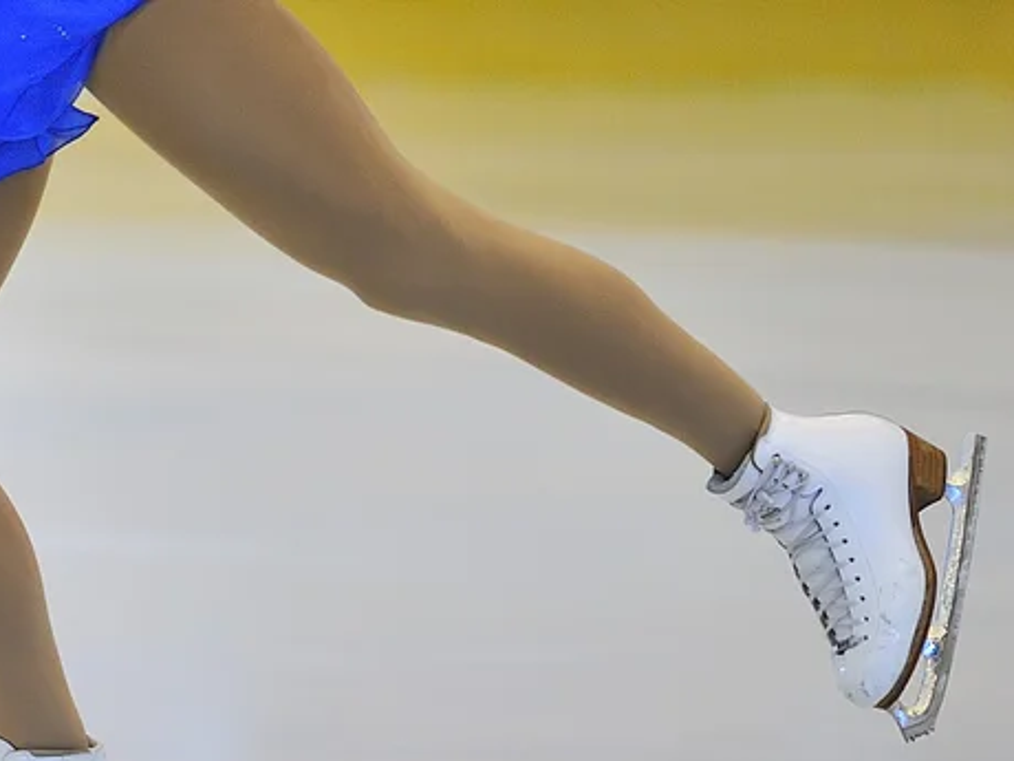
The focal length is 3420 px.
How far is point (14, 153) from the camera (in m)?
2.733
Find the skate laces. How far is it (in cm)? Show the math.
Pixel: (805, 545)
Endpoints: (772, 457), (854, 647)
Apparent size = √((854 − 772)² + (647 − 457)²) = 207 px
Physical size ≈ 17.4 cm
Distance = focal length × physical size / apparent size = 3420 × 17.4 / 207 = 287.5 cm
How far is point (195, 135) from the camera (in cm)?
262.8
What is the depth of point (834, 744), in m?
3.608
